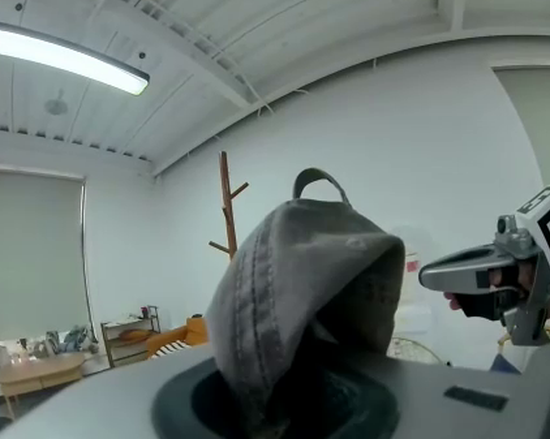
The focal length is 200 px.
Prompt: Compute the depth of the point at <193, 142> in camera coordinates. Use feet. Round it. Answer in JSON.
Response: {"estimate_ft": 7}

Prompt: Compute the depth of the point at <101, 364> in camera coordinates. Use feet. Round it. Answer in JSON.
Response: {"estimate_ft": 5}

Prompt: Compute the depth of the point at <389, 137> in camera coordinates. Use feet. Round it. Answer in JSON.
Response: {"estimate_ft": 4}

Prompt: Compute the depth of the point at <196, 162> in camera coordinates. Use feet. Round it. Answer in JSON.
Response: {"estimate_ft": 8}

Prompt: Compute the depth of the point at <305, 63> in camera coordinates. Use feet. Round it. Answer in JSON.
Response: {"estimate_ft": 5}

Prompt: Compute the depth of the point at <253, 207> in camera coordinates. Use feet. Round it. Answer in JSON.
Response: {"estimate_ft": 6}

